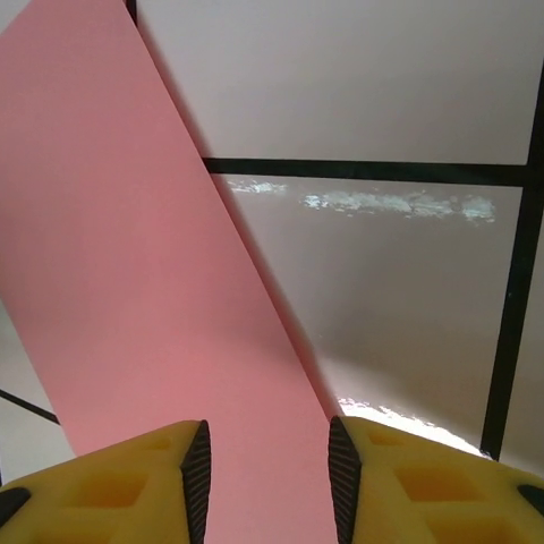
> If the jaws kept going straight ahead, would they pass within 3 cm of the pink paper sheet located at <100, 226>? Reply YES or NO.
NO
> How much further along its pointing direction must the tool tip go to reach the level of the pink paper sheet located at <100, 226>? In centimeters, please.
Roughly 6.6 cm
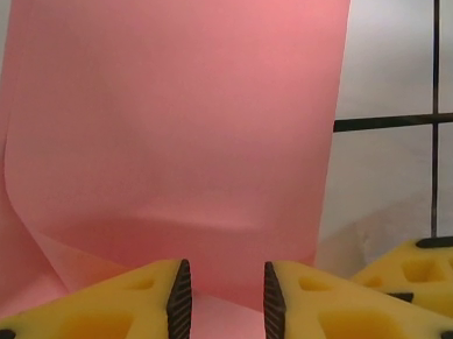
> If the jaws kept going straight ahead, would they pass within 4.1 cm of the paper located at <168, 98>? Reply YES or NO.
YES
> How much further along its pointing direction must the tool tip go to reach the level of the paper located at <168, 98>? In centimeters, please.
Roughly 3.6 cm
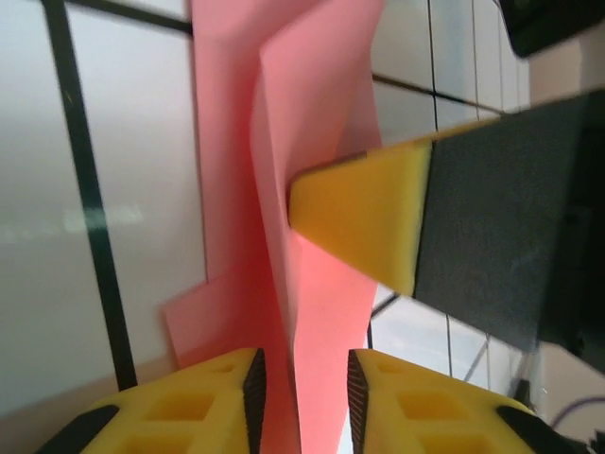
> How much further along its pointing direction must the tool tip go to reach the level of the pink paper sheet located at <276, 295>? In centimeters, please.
Roughly 2.3 cm
